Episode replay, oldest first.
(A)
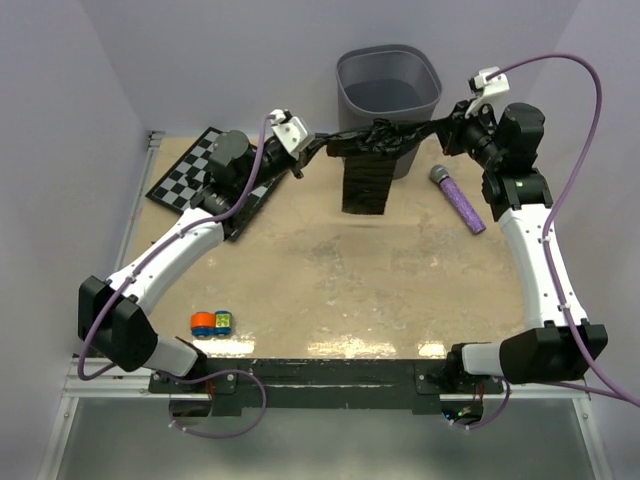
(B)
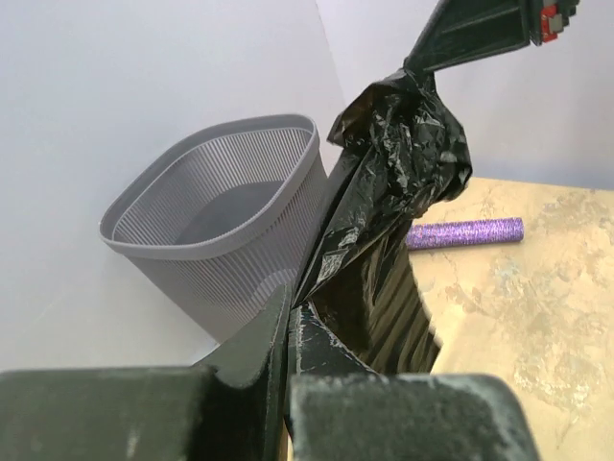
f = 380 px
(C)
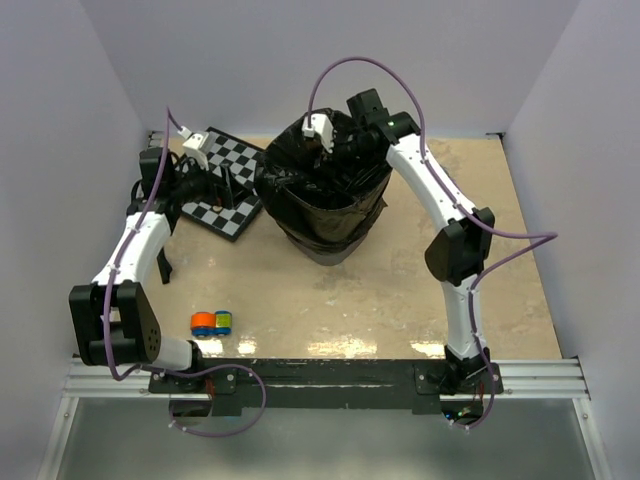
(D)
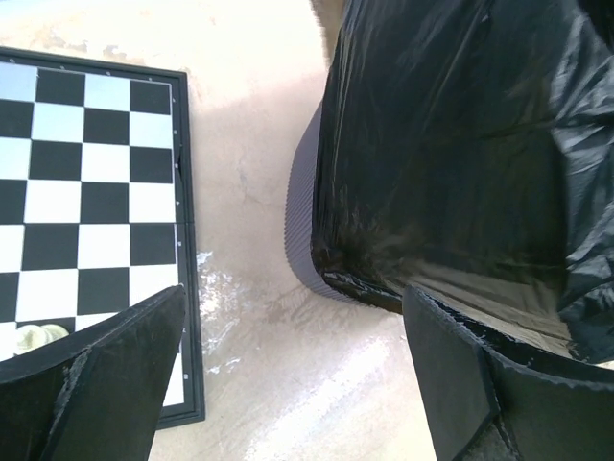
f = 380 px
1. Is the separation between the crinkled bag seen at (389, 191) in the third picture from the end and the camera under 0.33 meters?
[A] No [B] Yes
B
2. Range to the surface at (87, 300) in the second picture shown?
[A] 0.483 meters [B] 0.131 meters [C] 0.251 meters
A
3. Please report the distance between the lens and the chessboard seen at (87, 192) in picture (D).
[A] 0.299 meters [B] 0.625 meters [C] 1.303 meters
A
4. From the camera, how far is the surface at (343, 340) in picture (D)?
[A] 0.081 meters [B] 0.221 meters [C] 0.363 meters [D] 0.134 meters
C
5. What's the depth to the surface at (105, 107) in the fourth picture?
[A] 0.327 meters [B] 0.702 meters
A
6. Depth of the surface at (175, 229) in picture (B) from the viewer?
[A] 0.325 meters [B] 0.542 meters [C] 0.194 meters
B
